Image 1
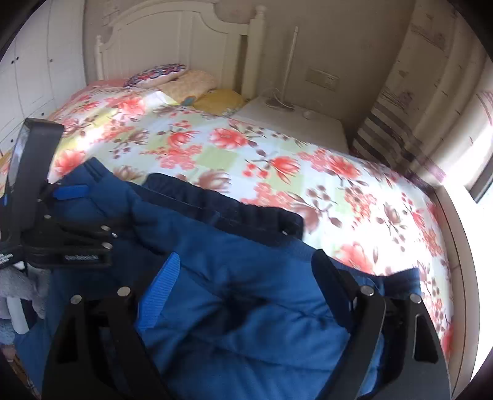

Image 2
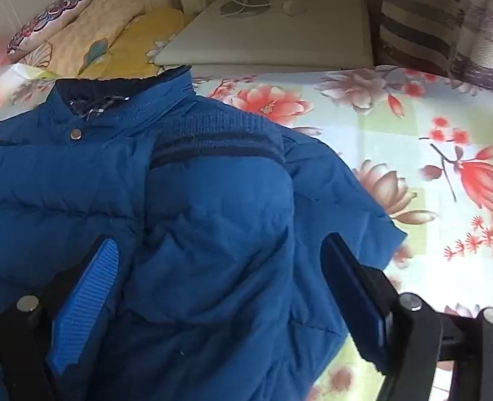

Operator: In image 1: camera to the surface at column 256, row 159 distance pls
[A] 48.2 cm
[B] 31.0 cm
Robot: [B]
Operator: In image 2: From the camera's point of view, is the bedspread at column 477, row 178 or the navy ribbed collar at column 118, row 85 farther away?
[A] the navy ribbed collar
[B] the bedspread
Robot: [A]
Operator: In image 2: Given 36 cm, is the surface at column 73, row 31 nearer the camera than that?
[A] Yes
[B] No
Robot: [B]
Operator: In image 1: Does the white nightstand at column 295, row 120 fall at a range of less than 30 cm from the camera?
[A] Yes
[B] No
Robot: [B]
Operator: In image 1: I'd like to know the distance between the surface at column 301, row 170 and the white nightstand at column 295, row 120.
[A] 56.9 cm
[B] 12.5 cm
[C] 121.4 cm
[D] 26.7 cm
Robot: [A]
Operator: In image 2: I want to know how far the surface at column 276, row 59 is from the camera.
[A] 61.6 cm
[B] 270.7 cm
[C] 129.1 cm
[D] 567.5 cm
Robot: [A]
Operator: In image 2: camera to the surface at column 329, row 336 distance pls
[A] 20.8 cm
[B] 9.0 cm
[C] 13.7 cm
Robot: [C]
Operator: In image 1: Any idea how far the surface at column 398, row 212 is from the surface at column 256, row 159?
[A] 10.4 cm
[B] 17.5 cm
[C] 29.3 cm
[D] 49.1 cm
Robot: [C]
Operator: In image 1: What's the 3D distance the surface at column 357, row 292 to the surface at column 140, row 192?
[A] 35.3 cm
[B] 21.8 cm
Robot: [B]
